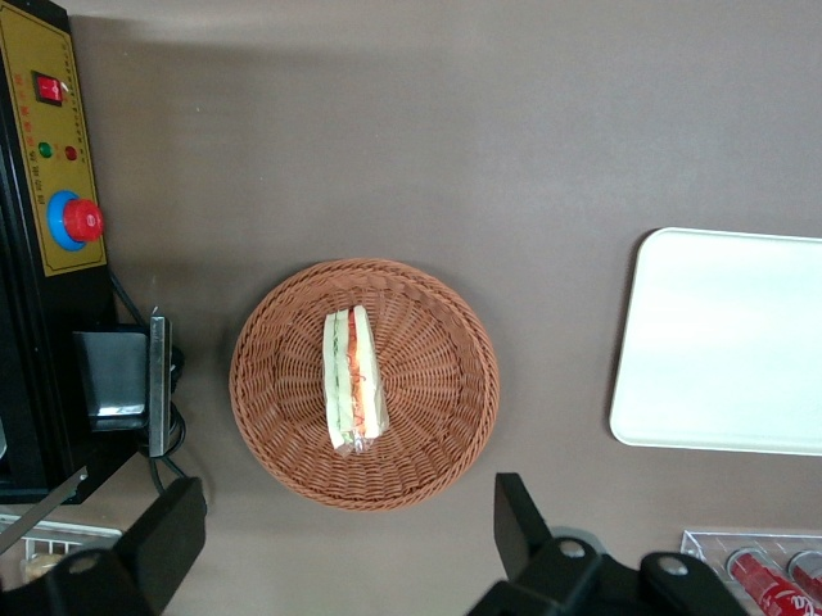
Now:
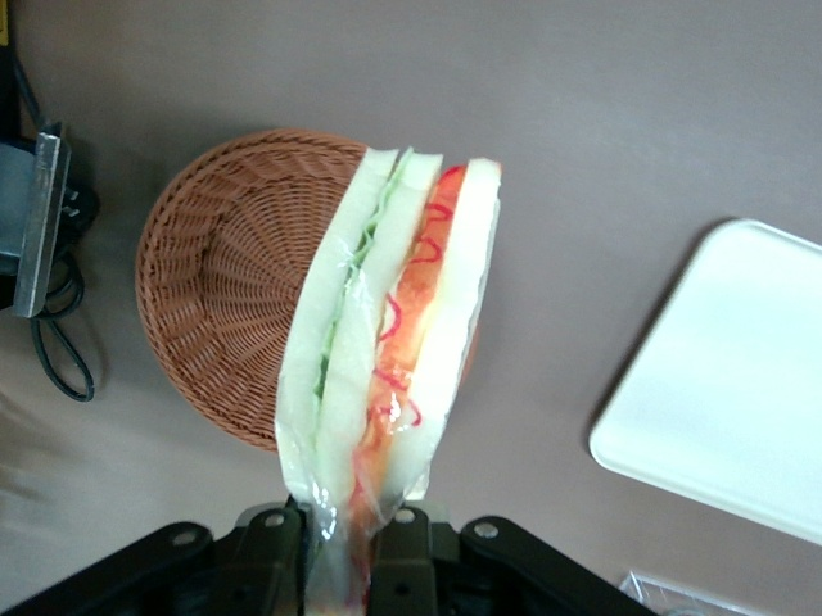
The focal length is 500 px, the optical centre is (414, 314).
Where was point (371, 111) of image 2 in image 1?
[372, 231]
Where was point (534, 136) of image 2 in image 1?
[493, 215]
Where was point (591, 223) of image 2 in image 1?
[554, 263]
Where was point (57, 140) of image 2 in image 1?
[163, 319]
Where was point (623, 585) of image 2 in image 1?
[683, 543]
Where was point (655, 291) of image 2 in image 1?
[618, 298]
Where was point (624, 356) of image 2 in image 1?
[613, 352]
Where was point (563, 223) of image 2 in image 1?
[533, 269]
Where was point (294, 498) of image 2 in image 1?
on the gripper
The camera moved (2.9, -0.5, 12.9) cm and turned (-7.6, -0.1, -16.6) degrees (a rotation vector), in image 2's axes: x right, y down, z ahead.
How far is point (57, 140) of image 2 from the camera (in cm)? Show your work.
In image 1: (163, 319)
Lens distortion: small
With the camera's turn undone = (163, 319) rotated by (7.6, 0.1, 16.6) degrees = (179, 180)
Disparity in x = 179 - 57 = 122 px
Pixels from centre = 179 - 414 = -235 px
Depth = (focal length · move right - pixels from centre · move ahead) / disparity = (500 · 2.9 - (-235) · 12.9) / 122 = (1450 - (-3031.5)) / 122 = 4481.5 / 122 = 36.7 cm
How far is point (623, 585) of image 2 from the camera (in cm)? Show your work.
In image 1: (683, 543)
Lens distortion: small
With the camera's turn undone = (683, 543) rotated by (7.6, 0.1, 16.6) degrees = (605, 530)
Disparity in y = 530 - 585 = -55 px
Pixels from centre = 530 - 314 = 216 px
Depth = (focal length · move down - pixels from centre · move ahead) / disparity = (500 · (-0.5) - 216 · 12.9) / (-55) = (-250 - 2786.4) / (-55) = -3036.4 / (-55) = 55.2 cm
